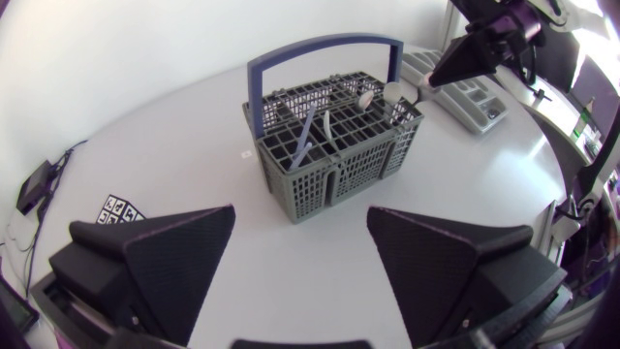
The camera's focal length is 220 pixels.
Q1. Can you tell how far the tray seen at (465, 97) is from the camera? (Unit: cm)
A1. Close to 45.6 centimeters.

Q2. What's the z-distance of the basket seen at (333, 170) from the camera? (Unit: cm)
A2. It's 24.5 centimeters away.

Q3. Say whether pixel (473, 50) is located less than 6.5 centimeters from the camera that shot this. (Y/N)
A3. N

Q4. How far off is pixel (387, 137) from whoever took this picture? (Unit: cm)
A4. Approximately 26.6 centimeters.

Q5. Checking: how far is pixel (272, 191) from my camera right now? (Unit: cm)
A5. That's 32.7 centimeters.

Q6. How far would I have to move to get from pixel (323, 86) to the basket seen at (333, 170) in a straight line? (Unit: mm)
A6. It comes to 144 millimeters.

